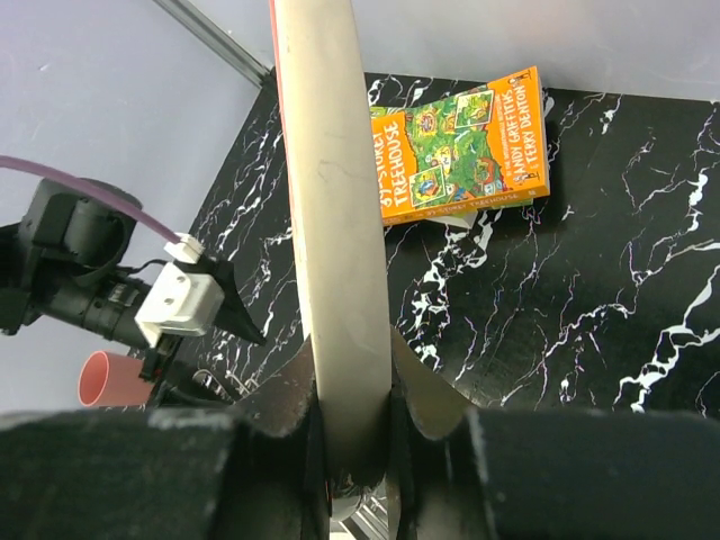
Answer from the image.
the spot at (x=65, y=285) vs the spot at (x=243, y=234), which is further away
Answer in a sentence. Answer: Out of the spot at (x=65, y=285) and the spot at (x=243, y=234), the one further from the camera is the spot at (x=243, y=234).
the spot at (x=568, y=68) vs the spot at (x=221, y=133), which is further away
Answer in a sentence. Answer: Out of the spot at (x=568, y=68) and the spot at (x=221, y=133), the one further from the camera is the spot at (x=221, y=133).
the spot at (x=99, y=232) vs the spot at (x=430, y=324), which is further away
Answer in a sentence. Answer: Out of the spot at (x=99, y=232) and the spot at (x=430, y=324), the one further from the camera is the spot at (x=430, y=324).
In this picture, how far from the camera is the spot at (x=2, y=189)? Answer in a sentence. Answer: The range from the camera to the spot at (x=2, y=189) is 633 millimeters.
